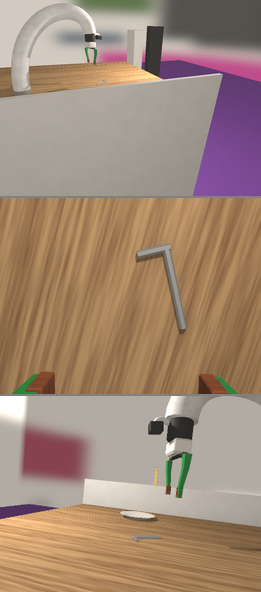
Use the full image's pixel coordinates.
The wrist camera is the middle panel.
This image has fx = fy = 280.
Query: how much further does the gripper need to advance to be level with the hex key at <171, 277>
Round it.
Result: 12 cm.
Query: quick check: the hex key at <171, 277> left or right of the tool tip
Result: Right.
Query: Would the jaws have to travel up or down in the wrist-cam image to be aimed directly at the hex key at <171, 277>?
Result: Up.
